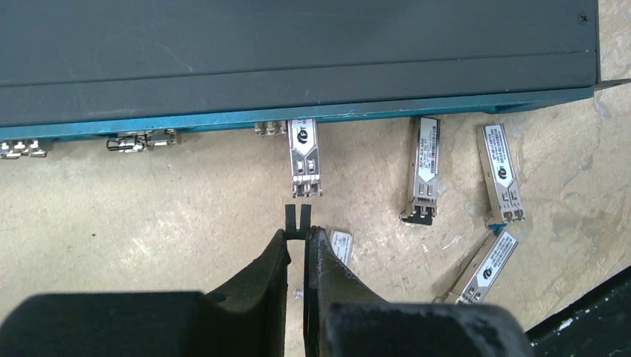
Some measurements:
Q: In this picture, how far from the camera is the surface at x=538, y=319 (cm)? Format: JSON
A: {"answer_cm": 19.5}
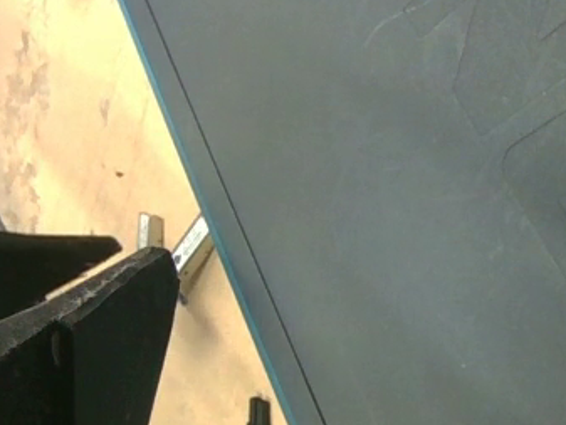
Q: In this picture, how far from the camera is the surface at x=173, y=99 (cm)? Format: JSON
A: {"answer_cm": 28.9}
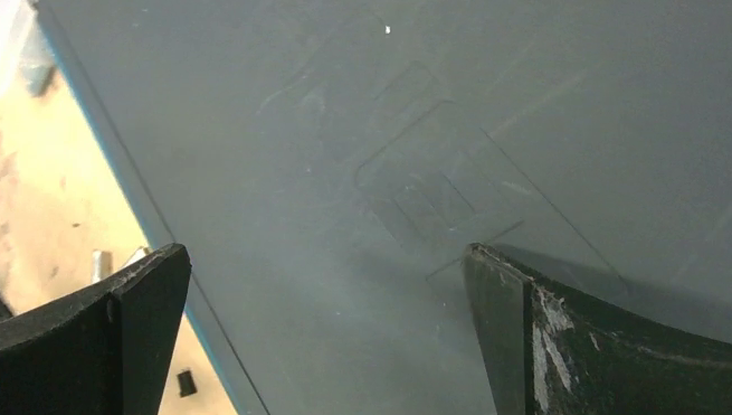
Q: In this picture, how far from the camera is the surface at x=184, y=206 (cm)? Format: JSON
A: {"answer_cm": 23.4}
